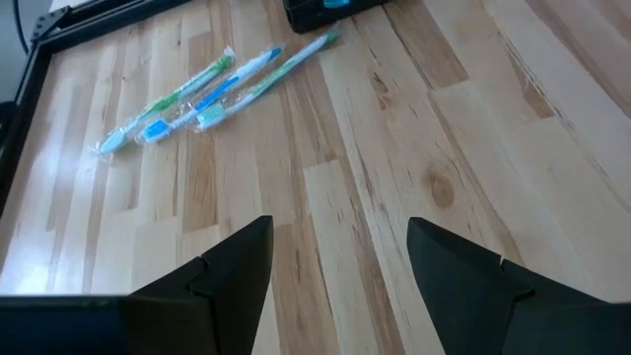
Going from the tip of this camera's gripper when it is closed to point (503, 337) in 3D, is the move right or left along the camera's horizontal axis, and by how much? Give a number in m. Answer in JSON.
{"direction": "right", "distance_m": 0.026}

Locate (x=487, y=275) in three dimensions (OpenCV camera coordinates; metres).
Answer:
(0.036, 0.020, 0.066)

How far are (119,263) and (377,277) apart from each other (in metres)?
0.242

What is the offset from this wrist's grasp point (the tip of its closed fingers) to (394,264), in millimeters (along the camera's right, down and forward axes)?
(49, 45, 133)

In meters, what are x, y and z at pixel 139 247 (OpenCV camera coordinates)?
(-0.172, 0.064, 0.306)

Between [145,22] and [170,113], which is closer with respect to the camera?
[170,113]

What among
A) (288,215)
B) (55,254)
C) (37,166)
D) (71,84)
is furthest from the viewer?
(71,84)

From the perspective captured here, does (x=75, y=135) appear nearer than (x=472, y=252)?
No

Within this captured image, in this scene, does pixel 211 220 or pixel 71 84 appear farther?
pixel 71 84

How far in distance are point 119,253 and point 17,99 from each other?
317 millimetres

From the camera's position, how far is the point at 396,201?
26.5 cm

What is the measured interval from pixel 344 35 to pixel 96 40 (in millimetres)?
403

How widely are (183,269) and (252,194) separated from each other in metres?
0.234

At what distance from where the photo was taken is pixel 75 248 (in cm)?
32.4

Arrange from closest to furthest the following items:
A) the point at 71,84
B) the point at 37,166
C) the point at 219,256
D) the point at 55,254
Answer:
the point at 219,256
the point at 55,254
the point at 37,166
the point at 71,84

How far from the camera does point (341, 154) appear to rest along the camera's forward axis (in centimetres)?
29.8

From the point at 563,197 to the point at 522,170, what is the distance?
34 millimetres

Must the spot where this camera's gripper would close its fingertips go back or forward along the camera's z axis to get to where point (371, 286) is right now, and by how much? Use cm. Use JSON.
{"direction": "forward", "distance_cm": 13.0}

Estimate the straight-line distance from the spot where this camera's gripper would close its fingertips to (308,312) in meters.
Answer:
0.157

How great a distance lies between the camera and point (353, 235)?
10.27 inches

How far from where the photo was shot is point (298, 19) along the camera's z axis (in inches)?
14.61

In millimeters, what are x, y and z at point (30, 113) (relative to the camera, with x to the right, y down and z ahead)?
(-400, -93, 440)

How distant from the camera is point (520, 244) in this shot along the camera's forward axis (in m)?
0.228

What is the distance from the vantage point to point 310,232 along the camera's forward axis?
10.69 inches

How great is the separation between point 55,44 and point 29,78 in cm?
7.8

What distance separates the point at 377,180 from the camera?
0.277 meters

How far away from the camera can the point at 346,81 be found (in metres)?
0.336
